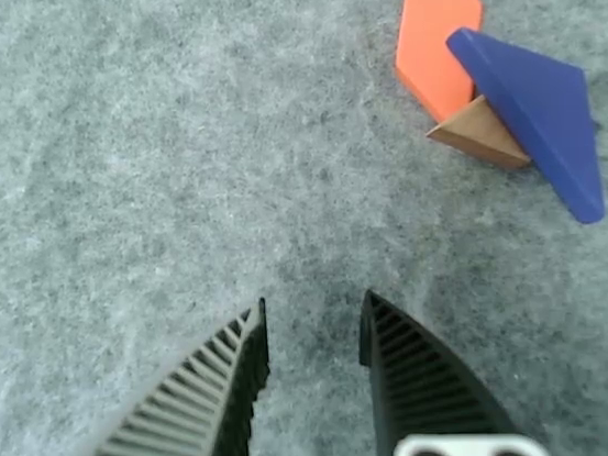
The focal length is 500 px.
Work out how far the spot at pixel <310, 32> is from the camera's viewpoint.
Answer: 15.7 cm
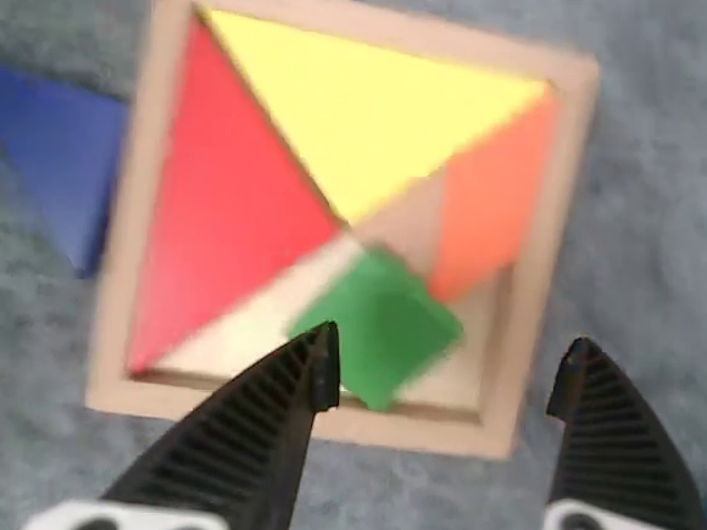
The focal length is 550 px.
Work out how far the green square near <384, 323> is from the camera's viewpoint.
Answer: 15.7 cm
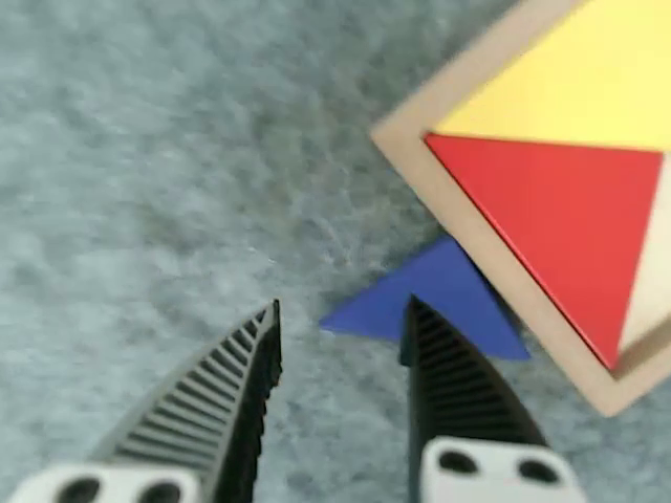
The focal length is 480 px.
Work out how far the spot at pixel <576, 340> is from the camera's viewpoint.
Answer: 12.6 cm
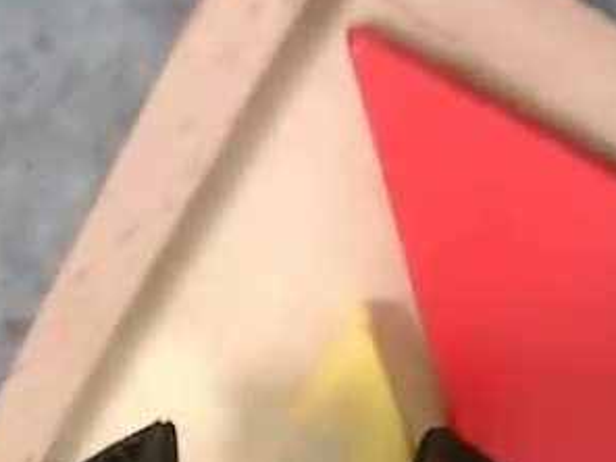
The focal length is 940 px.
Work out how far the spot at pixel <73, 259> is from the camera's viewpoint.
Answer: 12.5 cm
